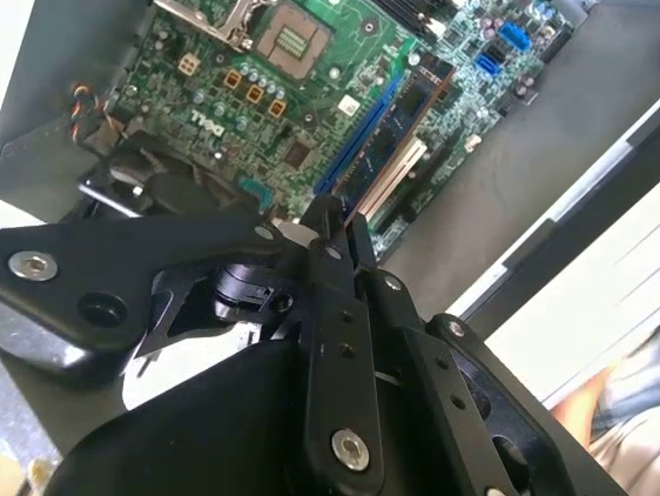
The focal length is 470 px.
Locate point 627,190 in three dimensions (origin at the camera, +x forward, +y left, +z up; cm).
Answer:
(21.1, -13.4, 2.6)

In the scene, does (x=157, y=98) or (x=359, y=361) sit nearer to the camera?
(x=359, y=361)

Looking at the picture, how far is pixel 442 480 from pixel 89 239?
6.9 cm

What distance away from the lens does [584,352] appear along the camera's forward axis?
25.0 cm

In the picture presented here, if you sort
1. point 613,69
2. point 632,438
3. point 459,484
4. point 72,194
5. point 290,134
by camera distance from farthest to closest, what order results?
point 632,438 → point 290,134 → point 613,69 → point 72,194 → point 459,484

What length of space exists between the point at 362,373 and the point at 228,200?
0.785 feet

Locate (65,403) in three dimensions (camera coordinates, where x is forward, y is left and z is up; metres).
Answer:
(0.064, 0.037, -0.022)

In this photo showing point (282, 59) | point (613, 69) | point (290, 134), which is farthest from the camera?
point (290, 134)

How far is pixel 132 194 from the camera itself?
0.240 metres

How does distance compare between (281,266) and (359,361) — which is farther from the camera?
(281,266)

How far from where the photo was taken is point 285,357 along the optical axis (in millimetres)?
86

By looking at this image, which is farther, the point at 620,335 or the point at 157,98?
the point at 157,98

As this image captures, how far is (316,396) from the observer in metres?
0.069

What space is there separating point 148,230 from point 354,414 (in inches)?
2.07

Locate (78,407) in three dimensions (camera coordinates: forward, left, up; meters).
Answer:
(0.065, 0.036, -0.022)

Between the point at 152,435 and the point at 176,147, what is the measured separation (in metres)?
0.326

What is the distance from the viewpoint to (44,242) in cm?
7.4

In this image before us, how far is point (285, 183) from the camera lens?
0.372m

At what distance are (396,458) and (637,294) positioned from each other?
215 millimetres

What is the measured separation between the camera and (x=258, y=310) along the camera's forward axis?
4.27 inches

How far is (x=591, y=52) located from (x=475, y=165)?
0.336 ft

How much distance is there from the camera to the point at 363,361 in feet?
0.268

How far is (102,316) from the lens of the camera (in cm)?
7.0
